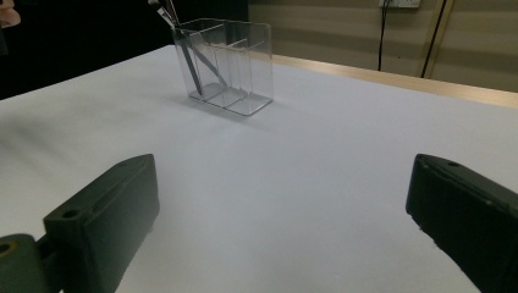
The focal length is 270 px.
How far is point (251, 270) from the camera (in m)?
0.177
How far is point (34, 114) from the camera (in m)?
0.398
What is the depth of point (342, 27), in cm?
140.6
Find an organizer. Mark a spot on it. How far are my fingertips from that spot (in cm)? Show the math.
Where the fingertips would meet: pixel (279, 161), depth ≈ 11.2 cm
Organizer: pixel (229, 89), depth ≈ 33.4 cm
Ahead = object depth - fingertip depth = 33.4 - 11.2 = 22.2 cm
Right of the fingertips ≈ -4.6 cm
Down from the fingertips ≈ -7.7 cm
Total distance = √(ahead² + right² + down²) = √(22.2² + (-4.6)² + (-7.7)²) = 23.9 cm
